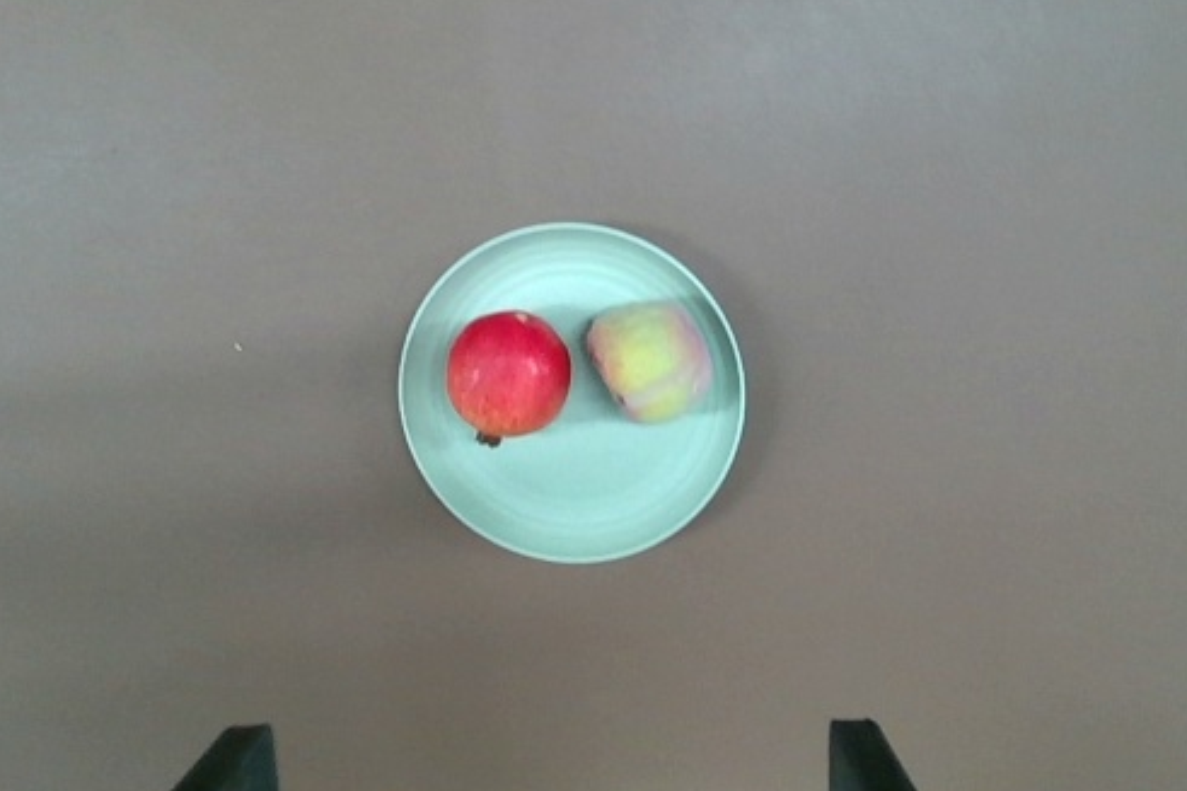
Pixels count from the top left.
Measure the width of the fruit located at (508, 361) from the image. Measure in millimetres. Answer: 74 millimetres.
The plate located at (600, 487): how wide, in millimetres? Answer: 223 millimetres.
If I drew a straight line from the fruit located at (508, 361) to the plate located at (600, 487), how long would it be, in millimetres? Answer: 129 millimetres.
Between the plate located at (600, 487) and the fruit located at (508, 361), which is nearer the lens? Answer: The fruit.
